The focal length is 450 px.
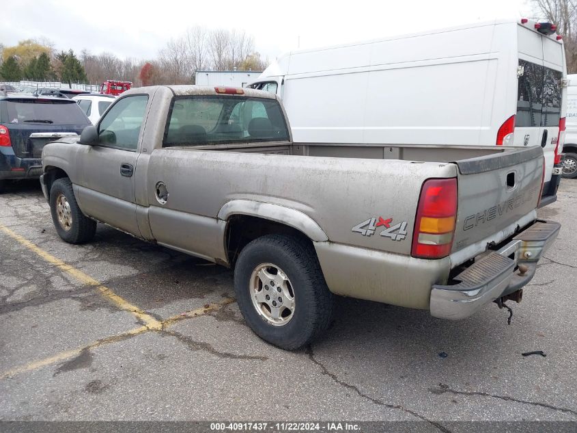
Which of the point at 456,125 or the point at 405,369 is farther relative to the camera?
the point at 456,125

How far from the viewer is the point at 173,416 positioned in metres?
2.49

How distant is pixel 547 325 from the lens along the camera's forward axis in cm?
357

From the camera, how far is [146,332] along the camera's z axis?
342 centimetres

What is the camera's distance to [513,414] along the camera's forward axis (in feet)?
8.30

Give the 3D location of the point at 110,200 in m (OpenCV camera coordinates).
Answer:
(-1.74, -0.16, 4.43)

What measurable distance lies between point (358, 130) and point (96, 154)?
14.6 ft

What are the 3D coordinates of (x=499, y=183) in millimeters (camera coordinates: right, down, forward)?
(1318, -205, 2834)

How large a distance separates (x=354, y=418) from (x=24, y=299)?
10.1 feet

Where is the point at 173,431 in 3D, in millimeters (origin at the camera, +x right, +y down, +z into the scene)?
(-601, 1128, 2379)

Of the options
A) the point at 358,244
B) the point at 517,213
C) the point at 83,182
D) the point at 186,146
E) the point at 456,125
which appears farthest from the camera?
the point at 456,125

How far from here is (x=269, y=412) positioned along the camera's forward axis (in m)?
2.54

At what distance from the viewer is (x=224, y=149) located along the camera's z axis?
4.29m

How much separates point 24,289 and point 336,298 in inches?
113

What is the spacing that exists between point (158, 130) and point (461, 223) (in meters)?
2.61

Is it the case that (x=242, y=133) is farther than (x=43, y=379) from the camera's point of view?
Yes

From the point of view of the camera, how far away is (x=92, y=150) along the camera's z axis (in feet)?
15.3

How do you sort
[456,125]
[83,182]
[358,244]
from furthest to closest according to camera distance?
[456,125] > [83,182] > [358,244]

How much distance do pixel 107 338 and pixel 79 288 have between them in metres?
1.15

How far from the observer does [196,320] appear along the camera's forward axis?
3.64 meters

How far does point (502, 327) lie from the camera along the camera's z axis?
3539 millimetres

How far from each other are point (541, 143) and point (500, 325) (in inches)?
162

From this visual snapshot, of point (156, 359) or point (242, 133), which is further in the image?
point (242, 133)
